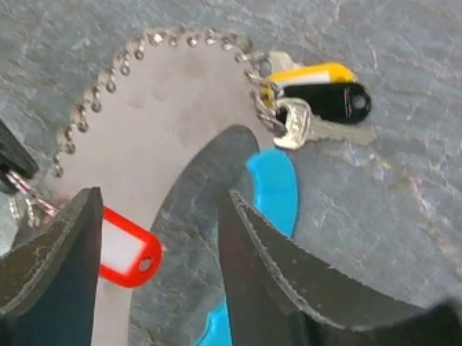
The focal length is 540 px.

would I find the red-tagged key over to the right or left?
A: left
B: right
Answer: A
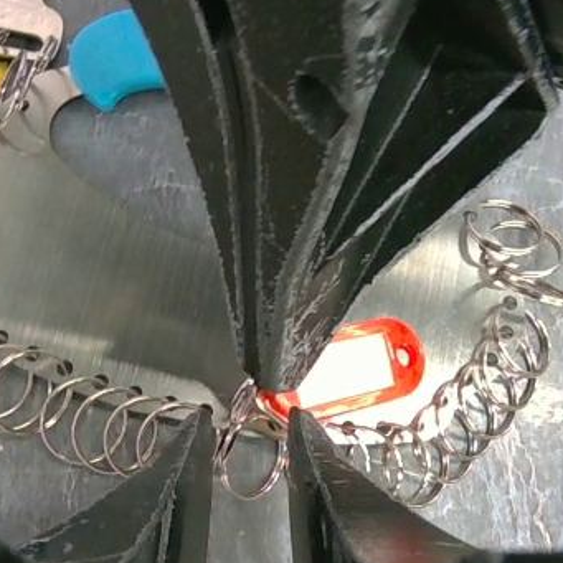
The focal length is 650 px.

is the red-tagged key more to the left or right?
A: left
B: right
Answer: B
